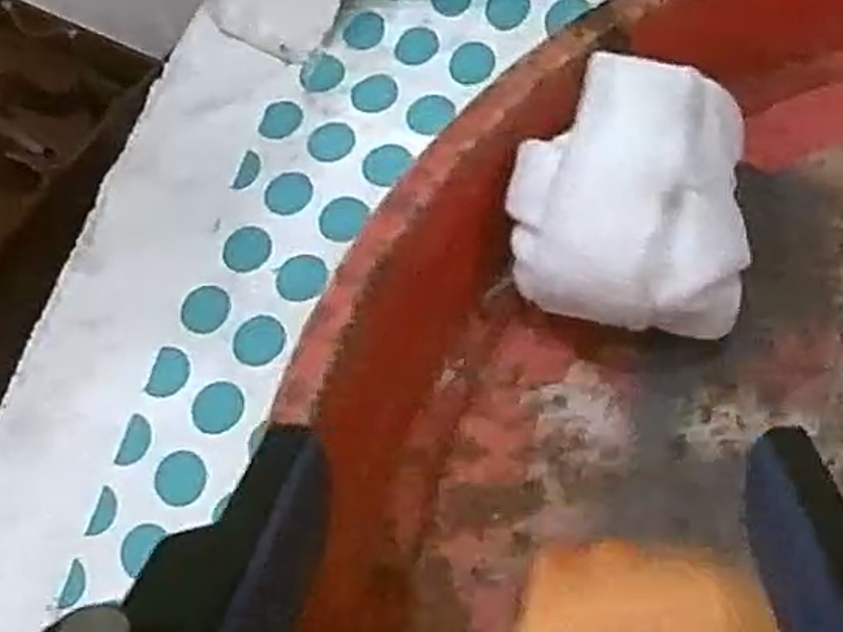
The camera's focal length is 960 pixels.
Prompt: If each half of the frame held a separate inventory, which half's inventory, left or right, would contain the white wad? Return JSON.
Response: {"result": "right"}

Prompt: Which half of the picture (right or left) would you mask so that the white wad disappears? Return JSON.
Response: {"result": "right"}

